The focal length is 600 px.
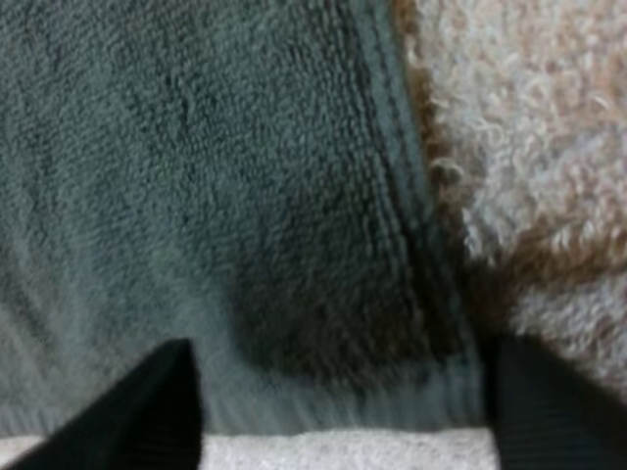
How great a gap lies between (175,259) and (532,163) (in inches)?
3.32

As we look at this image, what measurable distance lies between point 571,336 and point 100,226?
0.374 feet

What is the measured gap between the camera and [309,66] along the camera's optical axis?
0.109m

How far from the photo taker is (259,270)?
13.4cm

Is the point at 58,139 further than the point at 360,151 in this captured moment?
Yes

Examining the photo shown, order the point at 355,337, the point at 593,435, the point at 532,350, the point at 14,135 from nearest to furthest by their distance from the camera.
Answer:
the point at 593,435 → the point at 532,350 → the point at 355,337 → the point at 14,135

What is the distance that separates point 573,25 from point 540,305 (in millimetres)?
46

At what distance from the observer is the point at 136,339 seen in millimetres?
162

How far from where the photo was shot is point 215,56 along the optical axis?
0.118 metres

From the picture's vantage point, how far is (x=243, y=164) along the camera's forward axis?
12.6cm

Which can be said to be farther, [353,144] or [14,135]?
[14,135]

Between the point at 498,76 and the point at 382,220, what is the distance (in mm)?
34

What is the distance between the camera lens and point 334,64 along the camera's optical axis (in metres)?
0.107

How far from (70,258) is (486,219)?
0.114 metres

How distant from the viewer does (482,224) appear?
0.344 feet

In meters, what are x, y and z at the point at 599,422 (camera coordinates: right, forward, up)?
(0.037, 0.080, -0.024)

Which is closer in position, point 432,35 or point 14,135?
point 432,35

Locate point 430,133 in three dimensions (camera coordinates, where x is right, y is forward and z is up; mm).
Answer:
(19, 104, 19)

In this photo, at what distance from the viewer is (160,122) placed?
0.131 meters

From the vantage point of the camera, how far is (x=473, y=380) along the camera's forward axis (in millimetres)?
121

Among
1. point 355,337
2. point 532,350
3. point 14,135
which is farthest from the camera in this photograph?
point 14,135

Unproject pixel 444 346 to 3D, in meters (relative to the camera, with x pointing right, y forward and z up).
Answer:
(0.025, 0.120, -0.020)
